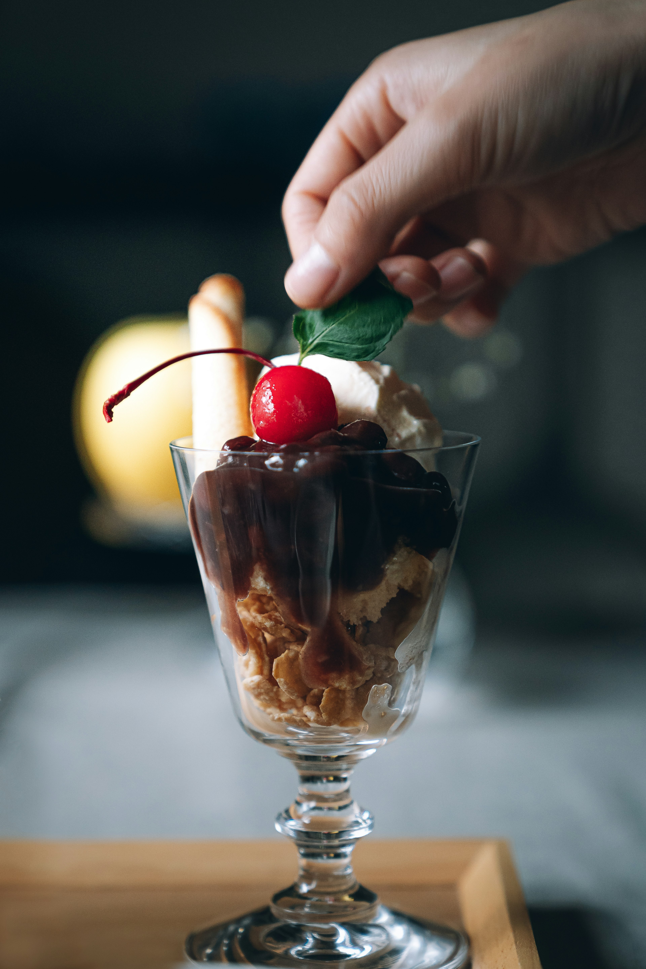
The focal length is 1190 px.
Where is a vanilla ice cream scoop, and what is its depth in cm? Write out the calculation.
Position in the image: (378, 400)
Edges: (289, 354), (440, 439)
Size in the image = √((440 − 289)² + (439 − 354)²) = 173 px
Actual size ≈ 4.8 cm
Distance from the camera = focal length × actual size ÷ size in the image = 1190 × 4.8 ÷ 173 = 33.0 cm
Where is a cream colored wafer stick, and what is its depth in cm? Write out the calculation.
Position in the image: (218, 369)
Edges: (216, 276), (218, 449)
Size in the image = √((218 − 216)² + (449 − 276)²) = 173 px
Actual size ≈ 4.9 cm
Distance from the camera = focal length × actual size ÷ size in the image = 1190 × 4.9 ÷ 173 = 33.7 cm
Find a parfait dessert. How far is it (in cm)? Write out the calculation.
Position in the image: (328, 551)
Edges: (288, 723), (372, 362)
Size in the image = √((372 − 288)² + (723 − 362)²) = 371 px
Actual size ≈ 9.5 cm
Distance from the camera = focal length × actual size ÷ size in the image = 1190 × 9.5 ÷ 371 = 30.5 cm
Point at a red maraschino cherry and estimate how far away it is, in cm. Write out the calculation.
Position in the image: (270, 399)
Edges: (113, 393), (334, 407)
Size in the image = √((334 − 113)² + (407 − 393)²) = 221 px
Actual size ≈ 5.7 cm
Distance from the camera = focal length × actual size ÷ size in the image = 1190 × 5.7 ÷ 221 = 30.7 cm
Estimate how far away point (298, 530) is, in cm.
29.9
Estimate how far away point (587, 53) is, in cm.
34.6
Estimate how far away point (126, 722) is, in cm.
50.0
